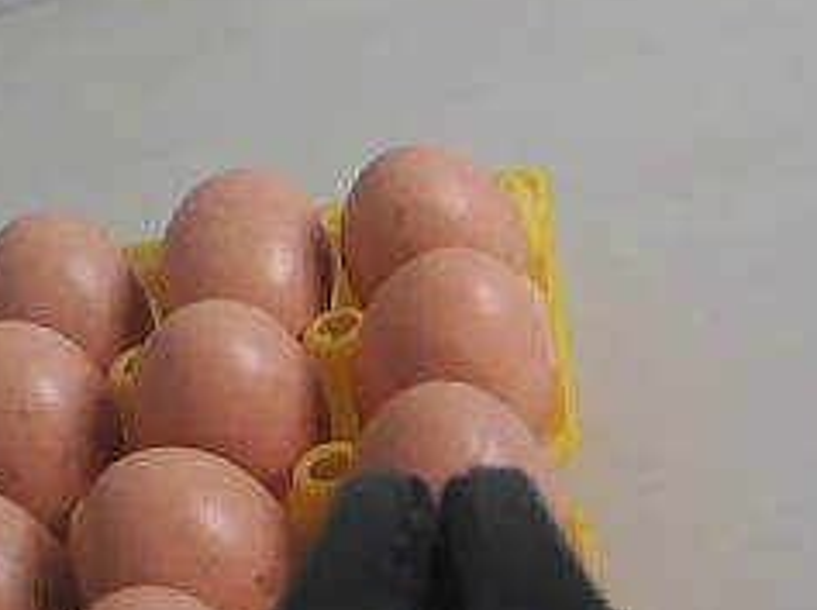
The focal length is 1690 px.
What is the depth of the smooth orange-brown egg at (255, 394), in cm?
35.7
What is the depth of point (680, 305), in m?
0.447
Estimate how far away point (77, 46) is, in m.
0.677
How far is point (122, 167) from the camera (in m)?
0.582
